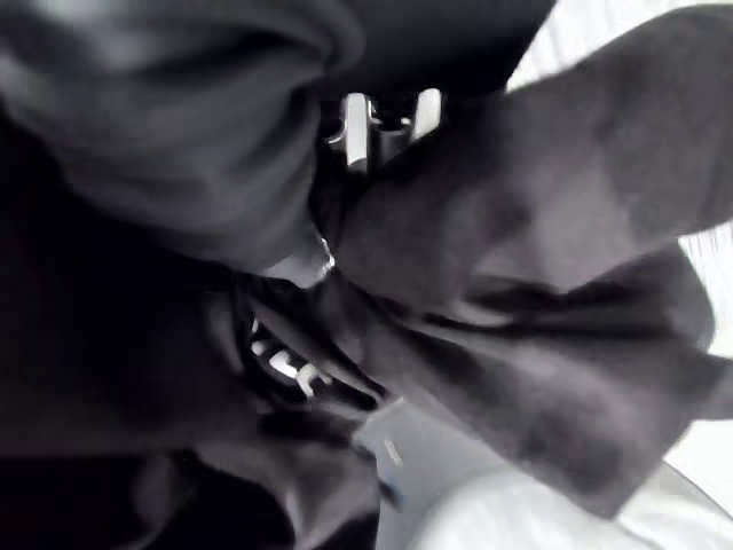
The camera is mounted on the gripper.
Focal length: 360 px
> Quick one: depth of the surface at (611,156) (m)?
0.067 m
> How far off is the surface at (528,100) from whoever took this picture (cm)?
6.9 cm
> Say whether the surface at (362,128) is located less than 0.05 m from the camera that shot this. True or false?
false
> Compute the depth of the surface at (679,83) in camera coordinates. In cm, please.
7.2 cm
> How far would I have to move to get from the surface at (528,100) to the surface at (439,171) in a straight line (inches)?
0.9 in
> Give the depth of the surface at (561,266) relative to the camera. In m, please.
0.068 m
